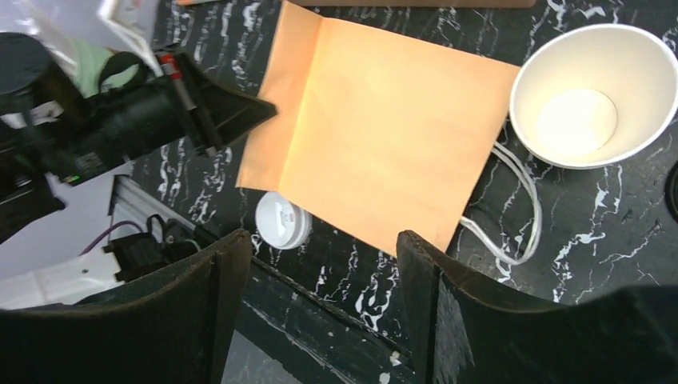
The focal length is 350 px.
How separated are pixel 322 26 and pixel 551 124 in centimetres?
26.5

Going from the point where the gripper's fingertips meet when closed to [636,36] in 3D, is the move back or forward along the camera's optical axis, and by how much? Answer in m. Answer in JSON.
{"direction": "forward", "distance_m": 0.054}

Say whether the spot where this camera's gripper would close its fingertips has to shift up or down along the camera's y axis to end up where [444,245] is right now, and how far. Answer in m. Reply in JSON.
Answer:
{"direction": "down", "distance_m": 0.034}

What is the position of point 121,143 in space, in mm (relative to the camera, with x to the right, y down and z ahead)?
(-186, -44, 294)

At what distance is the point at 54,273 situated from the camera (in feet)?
1.413

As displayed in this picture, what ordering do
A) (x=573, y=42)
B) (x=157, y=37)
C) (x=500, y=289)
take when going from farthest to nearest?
1. (x=157, y=37)
2. (x=573, y=42)
3. (x=500, y=289)

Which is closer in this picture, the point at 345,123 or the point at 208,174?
the point at 345,123

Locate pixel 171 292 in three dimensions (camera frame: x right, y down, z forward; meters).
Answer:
(-0.039, 0.023, 0.081)

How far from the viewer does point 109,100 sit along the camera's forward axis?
0.285 m

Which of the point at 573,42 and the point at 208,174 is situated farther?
the point at 208,174

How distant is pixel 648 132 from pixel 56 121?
38.9 cm

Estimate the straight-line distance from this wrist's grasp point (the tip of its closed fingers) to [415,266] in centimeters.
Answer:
4.7

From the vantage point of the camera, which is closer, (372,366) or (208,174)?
(372,366)

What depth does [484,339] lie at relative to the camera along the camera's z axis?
64 millimetres

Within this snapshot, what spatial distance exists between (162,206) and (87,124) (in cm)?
43.0

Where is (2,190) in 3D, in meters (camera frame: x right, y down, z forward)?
(-0.254, -0.004, 0.258)

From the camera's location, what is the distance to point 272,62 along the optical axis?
0.369 m

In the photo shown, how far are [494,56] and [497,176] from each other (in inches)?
4.92

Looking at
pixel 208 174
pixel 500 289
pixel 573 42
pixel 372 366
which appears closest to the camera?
pixel 500 289

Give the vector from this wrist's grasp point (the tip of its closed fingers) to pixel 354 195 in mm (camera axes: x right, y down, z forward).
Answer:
(25, -18, 258)

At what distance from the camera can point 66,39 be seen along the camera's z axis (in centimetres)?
49.5

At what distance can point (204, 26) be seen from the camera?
58.8 centimetres

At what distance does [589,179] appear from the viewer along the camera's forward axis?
0.320 meters

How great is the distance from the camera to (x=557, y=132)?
0.256m

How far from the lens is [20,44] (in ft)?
0.745

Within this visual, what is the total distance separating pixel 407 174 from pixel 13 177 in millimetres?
340

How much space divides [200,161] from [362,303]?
0.374 meters
